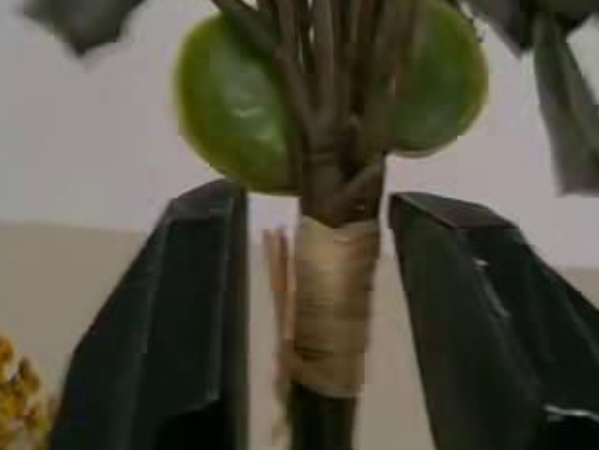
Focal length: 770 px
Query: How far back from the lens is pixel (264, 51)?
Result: 10.0 cm
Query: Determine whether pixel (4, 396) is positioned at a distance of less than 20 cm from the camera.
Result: No
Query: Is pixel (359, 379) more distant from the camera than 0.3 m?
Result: No
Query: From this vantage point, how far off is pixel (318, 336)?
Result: 10.9 cm
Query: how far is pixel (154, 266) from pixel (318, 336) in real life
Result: 3.9 cm
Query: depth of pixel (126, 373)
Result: 6.5 cm
